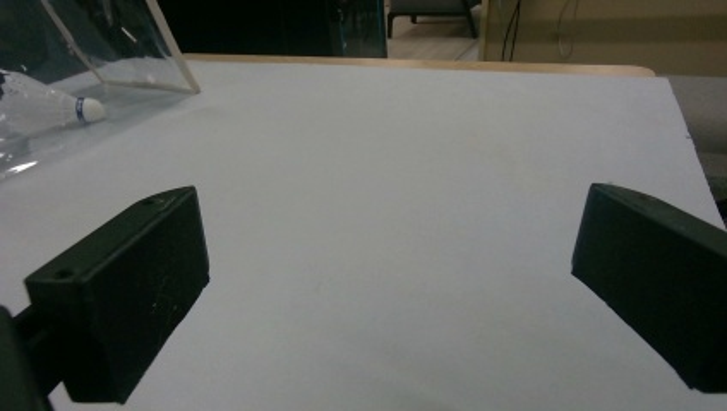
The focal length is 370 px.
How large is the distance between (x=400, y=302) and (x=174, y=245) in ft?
0.39

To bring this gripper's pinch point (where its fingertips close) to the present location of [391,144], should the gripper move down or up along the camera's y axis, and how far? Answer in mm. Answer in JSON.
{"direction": "up", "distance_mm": 55}

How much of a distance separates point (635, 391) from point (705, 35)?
1511 millimetres

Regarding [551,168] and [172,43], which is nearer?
[551,168]

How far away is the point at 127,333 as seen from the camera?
0.210 ft

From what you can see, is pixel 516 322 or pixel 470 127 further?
pixel 470 127

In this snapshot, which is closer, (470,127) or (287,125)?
(470,127)

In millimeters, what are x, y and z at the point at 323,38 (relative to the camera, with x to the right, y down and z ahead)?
(-170, -714, 1592)

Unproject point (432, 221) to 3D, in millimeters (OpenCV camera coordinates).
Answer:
(41, 10, 219)

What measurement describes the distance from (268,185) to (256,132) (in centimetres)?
9.9

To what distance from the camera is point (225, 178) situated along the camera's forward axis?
0.29 meters

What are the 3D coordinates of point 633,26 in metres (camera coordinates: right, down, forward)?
(0.880, -0.582, 1.203)

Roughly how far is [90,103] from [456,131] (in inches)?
15.74

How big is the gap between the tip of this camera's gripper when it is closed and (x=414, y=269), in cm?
8.5

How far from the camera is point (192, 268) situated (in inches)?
3.34

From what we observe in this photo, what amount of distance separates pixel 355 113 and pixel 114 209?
21.6 centimetres

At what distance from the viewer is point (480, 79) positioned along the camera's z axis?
0.39 meters

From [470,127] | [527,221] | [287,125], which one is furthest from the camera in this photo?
[287,125]

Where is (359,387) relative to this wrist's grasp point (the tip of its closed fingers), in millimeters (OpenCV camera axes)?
(-10, 65, 33)

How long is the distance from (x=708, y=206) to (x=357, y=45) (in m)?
1.83

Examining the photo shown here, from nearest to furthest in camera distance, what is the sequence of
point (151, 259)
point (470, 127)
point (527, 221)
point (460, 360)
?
1. point (151, 259)
2. point (460, 360)
3. point (527, 221)
4. point (470, 127)

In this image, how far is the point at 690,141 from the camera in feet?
0.83

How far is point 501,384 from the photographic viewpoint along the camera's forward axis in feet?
0.46

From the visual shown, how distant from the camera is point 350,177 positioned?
10.61 inches

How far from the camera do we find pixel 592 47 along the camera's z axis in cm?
128.2

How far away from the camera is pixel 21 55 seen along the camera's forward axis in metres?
0.48

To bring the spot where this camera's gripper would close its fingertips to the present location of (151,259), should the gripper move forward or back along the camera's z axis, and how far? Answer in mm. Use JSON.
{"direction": "back", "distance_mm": 42}
